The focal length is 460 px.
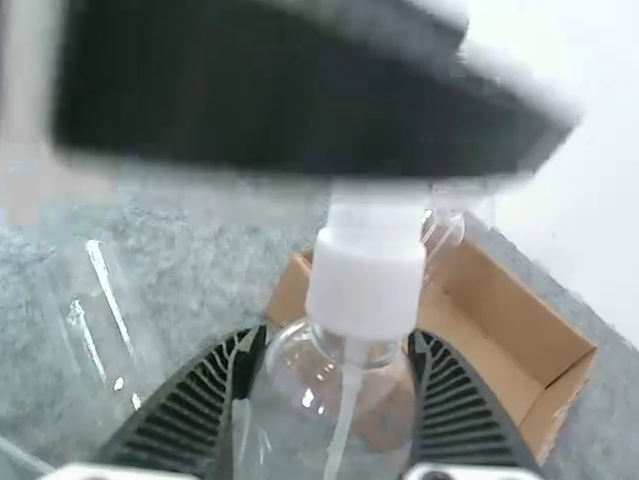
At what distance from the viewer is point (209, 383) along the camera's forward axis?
0.333 feet

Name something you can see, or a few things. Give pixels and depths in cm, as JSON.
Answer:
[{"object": "bottle", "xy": [333, 382], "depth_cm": 10.5}]

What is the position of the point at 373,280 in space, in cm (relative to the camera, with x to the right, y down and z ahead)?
(1.1, 0.9, 9.7)

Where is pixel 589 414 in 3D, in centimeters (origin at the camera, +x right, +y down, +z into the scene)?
(19.6, 12.7, 33.3)

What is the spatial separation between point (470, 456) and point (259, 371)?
55mm

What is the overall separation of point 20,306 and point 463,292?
0.288 m

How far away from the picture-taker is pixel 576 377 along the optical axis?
0.942ft

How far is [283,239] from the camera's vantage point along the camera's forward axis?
348mm

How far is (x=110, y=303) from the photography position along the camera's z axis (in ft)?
0.837

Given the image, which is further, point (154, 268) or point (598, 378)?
point (598, 378)

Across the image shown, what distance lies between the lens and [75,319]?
0.790ft

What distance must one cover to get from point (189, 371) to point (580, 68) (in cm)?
43.8

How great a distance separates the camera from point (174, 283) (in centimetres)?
28.1

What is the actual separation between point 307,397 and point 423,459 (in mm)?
31

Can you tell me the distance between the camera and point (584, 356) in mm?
307

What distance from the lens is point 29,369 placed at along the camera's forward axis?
0.215 m

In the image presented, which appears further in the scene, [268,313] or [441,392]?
[268,313]

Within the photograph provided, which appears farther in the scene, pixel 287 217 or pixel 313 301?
pixel 287 217
